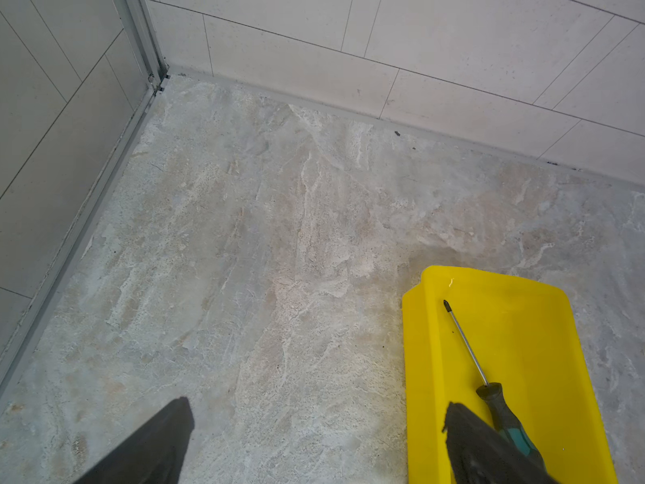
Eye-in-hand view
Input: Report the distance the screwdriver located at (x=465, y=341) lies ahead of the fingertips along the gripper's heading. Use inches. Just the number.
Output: 7.5
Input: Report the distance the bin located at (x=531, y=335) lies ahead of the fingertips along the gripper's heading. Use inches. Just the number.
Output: 7.7
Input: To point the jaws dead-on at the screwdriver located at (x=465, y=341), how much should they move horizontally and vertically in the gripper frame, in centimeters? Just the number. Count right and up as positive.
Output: (18.1, -15.8)
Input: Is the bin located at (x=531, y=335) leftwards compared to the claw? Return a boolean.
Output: false
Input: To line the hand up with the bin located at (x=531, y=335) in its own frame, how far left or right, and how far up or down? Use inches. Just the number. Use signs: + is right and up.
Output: (10.5, -6.1)
